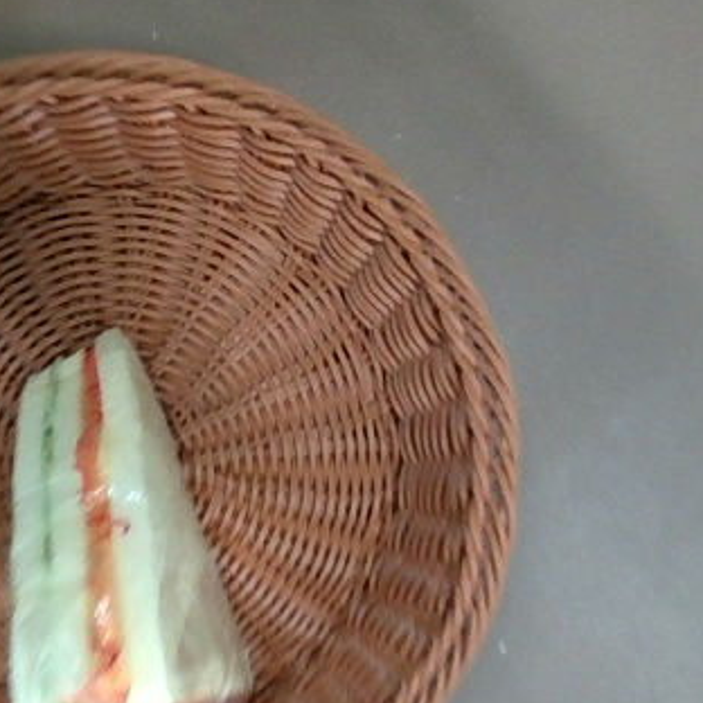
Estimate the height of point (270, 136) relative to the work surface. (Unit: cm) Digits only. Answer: 5.0
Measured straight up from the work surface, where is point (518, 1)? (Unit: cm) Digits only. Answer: 0.0
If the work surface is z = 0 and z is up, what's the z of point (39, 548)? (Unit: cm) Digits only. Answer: 9.0
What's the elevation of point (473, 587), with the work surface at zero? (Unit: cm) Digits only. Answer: 6.1
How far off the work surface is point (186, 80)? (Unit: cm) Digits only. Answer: 5.5
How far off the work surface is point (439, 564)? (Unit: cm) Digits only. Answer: 4.4
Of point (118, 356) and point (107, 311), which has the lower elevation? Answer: point (107, 311)
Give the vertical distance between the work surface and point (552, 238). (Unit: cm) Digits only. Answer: 0.0
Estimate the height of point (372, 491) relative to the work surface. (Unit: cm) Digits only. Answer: 1.6
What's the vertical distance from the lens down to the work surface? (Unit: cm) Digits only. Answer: 35.9
